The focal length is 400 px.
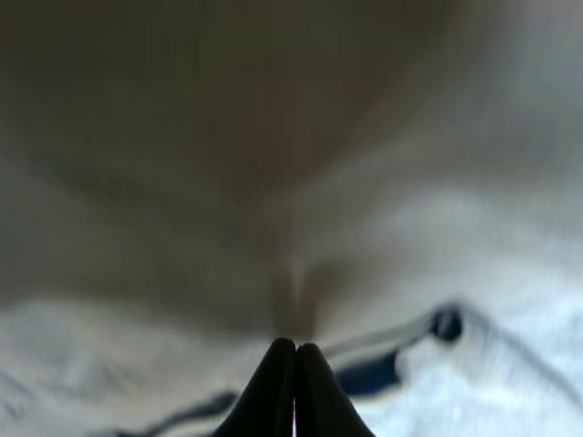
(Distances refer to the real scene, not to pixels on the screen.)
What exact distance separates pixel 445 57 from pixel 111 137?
0.076 metres

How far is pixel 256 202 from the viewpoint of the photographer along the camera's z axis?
9.7cm

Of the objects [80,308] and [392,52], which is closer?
[392,52]

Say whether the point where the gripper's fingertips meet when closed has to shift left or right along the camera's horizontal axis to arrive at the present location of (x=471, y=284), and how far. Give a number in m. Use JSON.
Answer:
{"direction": "right", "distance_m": 0.048}

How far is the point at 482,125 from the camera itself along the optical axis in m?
0.087

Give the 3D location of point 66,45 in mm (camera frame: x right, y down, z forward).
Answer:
(-47, -36, 83)

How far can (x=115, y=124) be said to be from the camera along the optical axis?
0.296 feet

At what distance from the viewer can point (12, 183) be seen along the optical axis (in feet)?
0.321

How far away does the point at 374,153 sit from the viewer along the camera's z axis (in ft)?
0.298

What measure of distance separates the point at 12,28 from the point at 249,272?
0.075 meters

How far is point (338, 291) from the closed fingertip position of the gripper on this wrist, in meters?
0.022

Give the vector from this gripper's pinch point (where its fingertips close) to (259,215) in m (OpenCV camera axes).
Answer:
(-0.009, -0.035, 0.004)

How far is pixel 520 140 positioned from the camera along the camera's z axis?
88 mm

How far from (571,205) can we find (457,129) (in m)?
0.036

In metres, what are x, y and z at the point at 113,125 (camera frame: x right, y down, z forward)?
(-0.041, -0.021, 0.090)

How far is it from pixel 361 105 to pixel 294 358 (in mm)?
57

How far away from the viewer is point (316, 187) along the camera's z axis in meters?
0.095

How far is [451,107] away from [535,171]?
2.7 cm

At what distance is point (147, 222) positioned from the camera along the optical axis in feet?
0.332

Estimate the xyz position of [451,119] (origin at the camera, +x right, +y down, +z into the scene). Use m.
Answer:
(0.036, -0.022, 0.087)

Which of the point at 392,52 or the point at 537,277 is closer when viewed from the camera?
the point at 392,52

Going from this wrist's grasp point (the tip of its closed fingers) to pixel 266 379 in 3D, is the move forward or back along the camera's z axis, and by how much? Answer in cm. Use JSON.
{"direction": "back", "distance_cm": 2.3}

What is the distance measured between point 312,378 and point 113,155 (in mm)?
67

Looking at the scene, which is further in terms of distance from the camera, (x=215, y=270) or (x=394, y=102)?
(x=215, y=270)

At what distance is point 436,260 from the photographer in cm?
10.2
